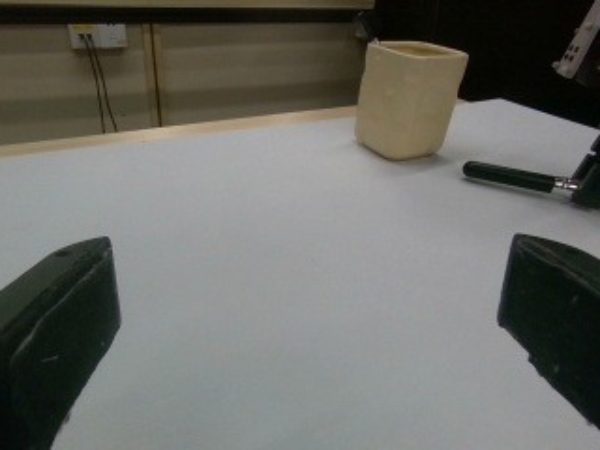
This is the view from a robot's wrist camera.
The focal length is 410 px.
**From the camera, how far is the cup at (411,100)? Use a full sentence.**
The camera is separated from the cup at (411,100) by 408 mm.

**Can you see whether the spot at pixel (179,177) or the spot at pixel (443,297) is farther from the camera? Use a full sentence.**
Measured from the camera, the farther of the spot at pixel (179,177) and the spot at pixel (443,297) is the spot at pixel (179,177).

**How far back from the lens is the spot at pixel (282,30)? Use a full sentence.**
The picture puts the spot at pixel (282,30) at a depth of 1605 mm.

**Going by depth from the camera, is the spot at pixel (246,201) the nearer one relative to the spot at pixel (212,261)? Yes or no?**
no

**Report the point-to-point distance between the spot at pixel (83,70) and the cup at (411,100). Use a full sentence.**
Between the spot at pixel (83,70) and the cup at (411,100), the distance is 1257 mm.

